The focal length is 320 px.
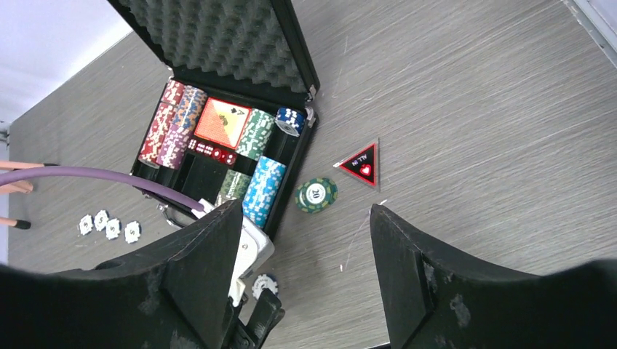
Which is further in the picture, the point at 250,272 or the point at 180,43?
the point at 180,43

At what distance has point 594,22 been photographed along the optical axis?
13.27 inches

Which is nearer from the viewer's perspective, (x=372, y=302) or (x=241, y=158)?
(x=372, y=302)

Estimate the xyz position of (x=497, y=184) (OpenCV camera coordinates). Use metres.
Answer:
(0.207, 0.010, 0.346)

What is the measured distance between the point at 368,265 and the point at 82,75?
768 mm

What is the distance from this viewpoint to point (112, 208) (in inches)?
23.35

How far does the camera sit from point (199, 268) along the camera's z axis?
9.6 cm

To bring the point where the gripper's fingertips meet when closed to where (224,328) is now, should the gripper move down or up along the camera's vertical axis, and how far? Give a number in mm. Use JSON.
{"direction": "down", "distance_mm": 129}

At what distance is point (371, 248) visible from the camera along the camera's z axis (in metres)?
0.388

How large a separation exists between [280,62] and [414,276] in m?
0.352

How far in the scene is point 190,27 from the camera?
41.7 centimetres

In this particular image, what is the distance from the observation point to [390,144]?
1.319 feet

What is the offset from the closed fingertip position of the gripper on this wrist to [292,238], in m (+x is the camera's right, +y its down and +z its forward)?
(-0.021, 0.069, 0.283)

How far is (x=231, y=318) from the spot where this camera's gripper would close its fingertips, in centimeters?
20.1

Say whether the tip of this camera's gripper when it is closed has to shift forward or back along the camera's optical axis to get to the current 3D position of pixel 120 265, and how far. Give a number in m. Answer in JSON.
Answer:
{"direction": "back", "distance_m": 0.075}

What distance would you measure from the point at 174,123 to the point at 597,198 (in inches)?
21.58

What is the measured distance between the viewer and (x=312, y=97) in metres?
0.407

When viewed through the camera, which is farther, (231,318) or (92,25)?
(92,25)

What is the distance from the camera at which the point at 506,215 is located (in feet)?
1.106

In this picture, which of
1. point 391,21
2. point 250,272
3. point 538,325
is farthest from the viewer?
point 391,21

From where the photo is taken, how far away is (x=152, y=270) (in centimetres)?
6.9

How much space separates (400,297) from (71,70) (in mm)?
932

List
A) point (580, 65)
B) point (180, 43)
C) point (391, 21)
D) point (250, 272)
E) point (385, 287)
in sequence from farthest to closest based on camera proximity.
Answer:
point (180, 43) > point (391, 21) > point (580, 65) > point (250, 272) > point (385, 287)

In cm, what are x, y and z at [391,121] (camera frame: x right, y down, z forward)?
(10.5, -7.1, 40.7)

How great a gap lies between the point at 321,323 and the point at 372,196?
0.569ft

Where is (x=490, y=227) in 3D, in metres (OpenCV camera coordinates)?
(0.197, 0.057, 0.341)

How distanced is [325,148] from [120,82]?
50.1 centimetres
